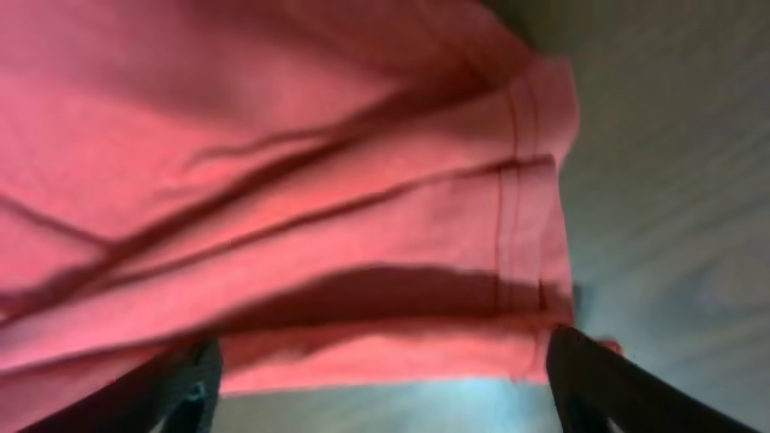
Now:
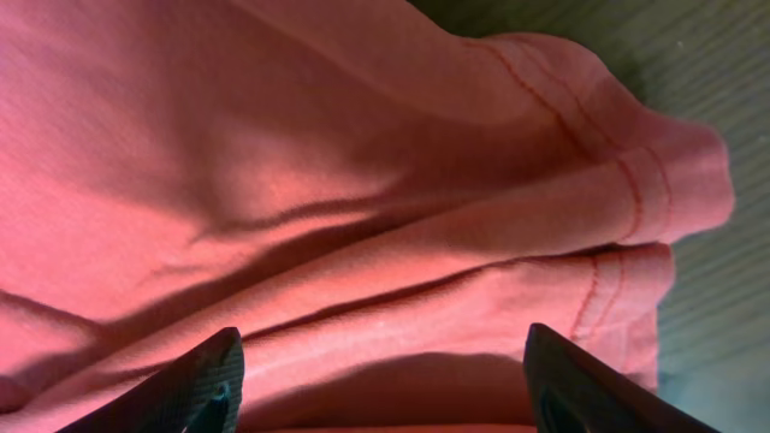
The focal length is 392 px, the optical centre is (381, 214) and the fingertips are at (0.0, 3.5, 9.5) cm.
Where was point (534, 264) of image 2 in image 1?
[455, 177]
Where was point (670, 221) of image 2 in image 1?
[538, 138]
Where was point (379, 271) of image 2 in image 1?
[336, 183]
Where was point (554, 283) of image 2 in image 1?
[469, 191]
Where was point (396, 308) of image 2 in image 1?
[352, 217]
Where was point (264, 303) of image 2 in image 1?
[244, 212]
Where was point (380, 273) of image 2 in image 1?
[337, 185]
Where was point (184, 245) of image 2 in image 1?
[180, 169]
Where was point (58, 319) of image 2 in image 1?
[75, 238]
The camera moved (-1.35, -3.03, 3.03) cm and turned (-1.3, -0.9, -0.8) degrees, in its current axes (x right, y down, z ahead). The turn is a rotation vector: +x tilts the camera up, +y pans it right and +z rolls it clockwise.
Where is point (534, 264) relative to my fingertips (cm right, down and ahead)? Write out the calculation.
Match in image 1: (455, 177)
Lens distortion: small
Corrected for the turn = (455, 177) rotated by (1.3, 0.9, 0.8) degrees = (462, 169)
Shift in y = 169 - 264 = -95 px
Pixels from centre = 169 - 214 = -45 px
Depth = (focal length * move down - pixels from centre * move ahead) / shift = (392 * (-3.03) - (-45) * 3.03) / (-95) = (-1187.76 - (-136.35)) / (-95) = -1051.41 / (-95) = 11.1 cm
Right of the camera = (x - centre x) * depth / focal length = (534 - 381) * 11.1 / 392 = 4.3 cm
Down from the camera = (y - centre y) * depth / focal length = (264 - 214) * 11.1 / 392 = 1.4 cm
From the fingertips = (right, down, depth) - fingertips = (4.3, 1.4, 11.1) - (0.0, 3.5, 9.5) = (4.3, -2.1, 1.6) cm
Between the fingers? no
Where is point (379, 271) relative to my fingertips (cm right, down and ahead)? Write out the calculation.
Match in image 1: (336, 183)
Lens distortion: small
Corrected for the turn = (336, 183) rotated by (1.3, 0.9, 0.8) degrees = (343, 174)
Shift in y = 174 - 271 = -97 px
Pixels from centre = 174 - 214 = -40 px
Depth = (focal length * move down - pixels from centre * move ahead) / shift = (392 * (-3.03) - (-40) * 3.03) / (-97) = (-1187.76 - (-121.2)) / (-97) = -1066.56 / (-97) = 11.0 cm
Right of the camera = (x - centre x) * depth / focal length = (379 - 381) * 11.0 / 392 = -0.1 cm
Down from the camera = (y - centre y) * depth / focal length = (271 - 214) * 11.0 / 392 = 1.6 cm
From the fingertips = (right, down, depth) - fingertips = (-0.1, 1.6, 11.0) - (0.0, 3.5, 9.5) = (-0.1, -1.9, 1.5) cm
Between the fingers? no
